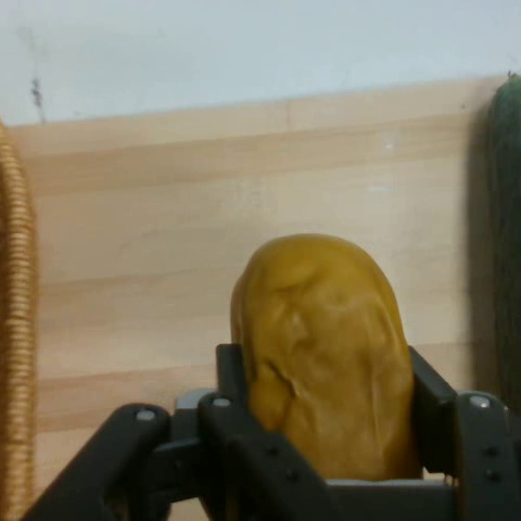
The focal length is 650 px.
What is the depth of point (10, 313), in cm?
24.8
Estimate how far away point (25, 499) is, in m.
0.234
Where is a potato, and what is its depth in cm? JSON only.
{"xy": [328, 353], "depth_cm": 14.9}
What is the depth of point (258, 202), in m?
0.337
